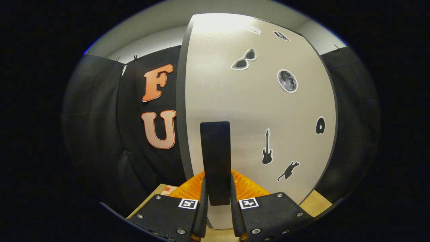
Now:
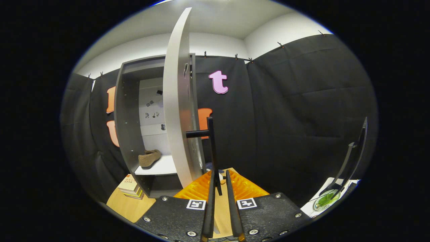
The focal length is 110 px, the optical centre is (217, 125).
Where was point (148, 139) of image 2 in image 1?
hidden
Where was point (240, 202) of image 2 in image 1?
on the gripper
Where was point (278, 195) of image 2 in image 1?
on the gripper
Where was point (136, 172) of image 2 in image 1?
hidden
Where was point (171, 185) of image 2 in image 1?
hidden
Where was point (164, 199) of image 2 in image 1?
on the gripper
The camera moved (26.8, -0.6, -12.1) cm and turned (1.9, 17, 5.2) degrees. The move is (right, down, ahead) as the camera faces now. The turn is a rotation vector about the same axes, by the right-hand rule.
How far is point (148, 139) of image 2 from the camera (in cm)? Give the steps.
Same point in image 1: hidden, so can't triangulate
Estimated depth ≈ 62.1 cm
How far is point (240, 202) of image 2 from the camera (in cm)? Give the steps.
Same point in image 1: it moves with the camera, so can't triangulate
Estimated depth ≈ 6.2 cm
